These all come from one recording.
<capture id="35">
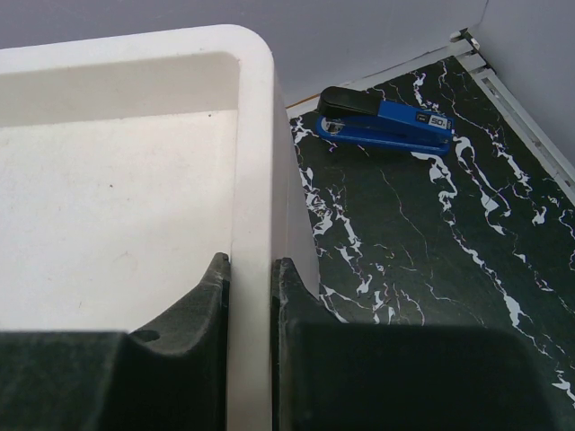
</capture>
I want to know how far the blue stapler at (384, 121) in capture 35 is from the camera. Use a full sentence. The blue stapler at (384, 121) in capture 35 lies at roughly 0.428 m from the camera.
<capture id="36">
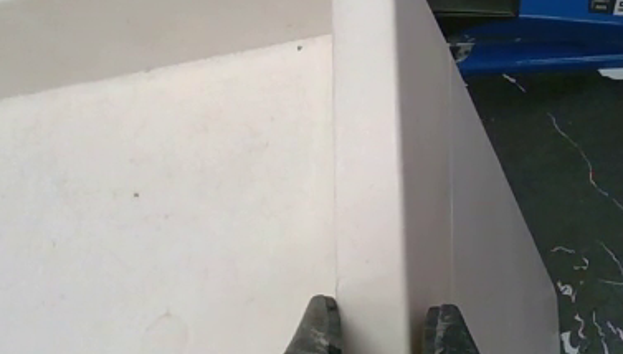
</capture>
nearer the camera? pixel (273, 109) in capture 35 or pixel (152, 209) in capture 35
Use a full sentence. Between pixel (273, 109) in capture 35 and pixel (152, 209) in capture 35, the one closer to the camera is pixel (273, 109) in capture 35.
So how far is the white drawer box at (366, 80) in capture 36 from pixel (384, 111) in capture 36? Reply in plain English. Straight-line distance, the white drawer box at (366, 80) in capture 36 to pixel (384, 111) in capture 36: 0.008 m.
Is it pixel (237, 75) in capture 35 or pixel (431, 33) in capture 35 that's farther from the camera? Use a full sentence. Looking at pixel (237, 75) in capture 35 and pixel (431, 33) in capture 35, the one further back is pixel (431, 33) in capture 35.
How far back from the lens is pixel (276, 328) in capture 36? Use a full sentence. The photo places pixel (276, 328) in capture 36 at a depth of 0.171 m.
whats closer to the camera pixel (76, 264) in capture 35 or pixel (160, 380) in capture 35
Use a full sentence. Comparing how far pixel (76, 264) in capture 35 and pixel (160, 380) in capture 35 are from the camera, the nearer is pixel (160, 380) in capture 35.
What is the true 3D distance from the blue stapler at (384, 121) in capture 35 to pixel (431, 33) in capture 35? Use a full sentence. Pixel (431, 33) in capture 35 lies at a distance from the blue stapler at (384, 121) in capture 35 of about 0.164 m.
